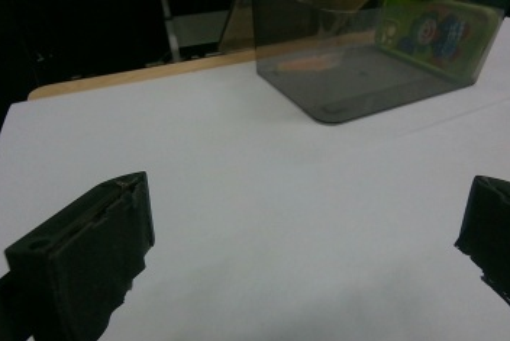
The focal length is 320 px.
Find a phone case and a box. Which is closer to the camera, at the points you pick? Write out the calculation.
Phone case: at (435, 32), depth ≈ 28.6 cm
Box: at (357, 57), depth ≈ 26.0 cm
Compare the depths: 26.0 < 28.6
Closer: box
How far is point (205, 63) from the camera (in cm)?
42.8
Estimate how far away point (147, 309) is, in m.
0.160
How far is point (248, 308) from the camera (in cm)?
16.1
